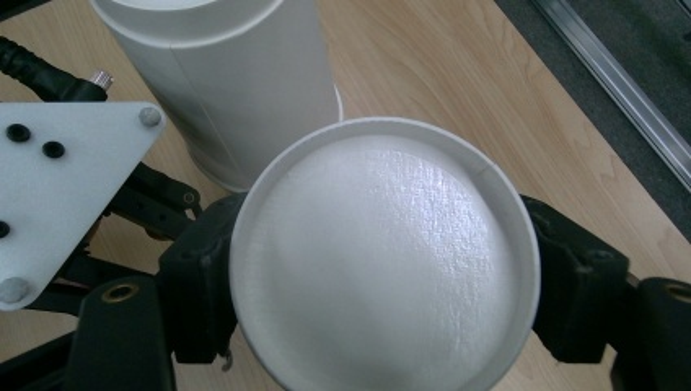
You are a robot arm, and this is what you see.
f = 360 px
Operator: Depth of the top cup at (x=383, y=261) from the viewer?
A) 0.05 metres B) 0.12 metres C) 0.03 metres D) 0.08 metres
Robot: D) 0.08 metres
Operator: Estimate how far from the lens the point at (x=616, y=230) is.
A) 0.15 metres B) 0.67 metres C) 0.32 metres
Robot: C) 0.32 metres
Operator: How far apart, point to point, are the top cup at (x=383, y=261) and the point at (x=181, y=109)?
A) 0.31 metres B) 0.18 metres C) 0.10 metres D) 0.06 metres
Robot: C) 0.10 metres
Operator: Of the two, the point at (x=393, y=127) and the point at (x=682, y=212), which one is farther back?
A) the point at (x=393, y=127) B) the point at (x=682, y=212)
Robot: B) the point at (x=682, y=212)
